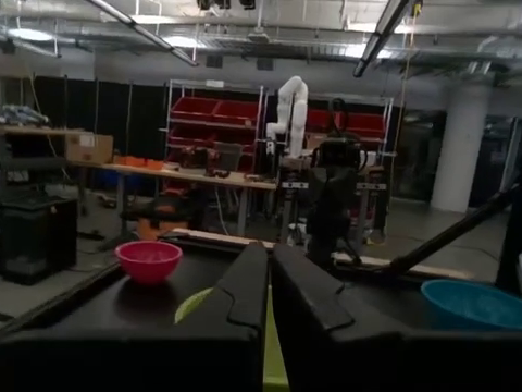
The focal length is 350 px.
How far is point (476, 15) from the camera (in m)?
3.414
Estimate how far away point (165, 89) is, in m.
3.865
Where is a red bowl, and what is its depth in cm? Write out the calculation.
Location: (154, 266)
Edges: (120, 262), (177, 262)
Size in the image = 177 - 120 = 57 px
Real size: about 10.0 cm
Depth = focal length * real size / size in the image = 350 * 10.0 / 57 = 61.4 cm
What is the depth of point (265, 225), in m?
3.281
